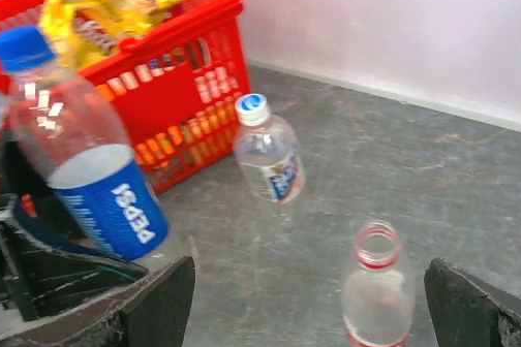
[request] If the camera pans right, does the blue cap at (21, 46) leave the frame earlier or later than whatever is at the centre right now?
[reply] earlier
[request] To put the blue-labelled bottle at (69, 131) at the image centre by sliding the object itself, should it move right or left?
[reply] right
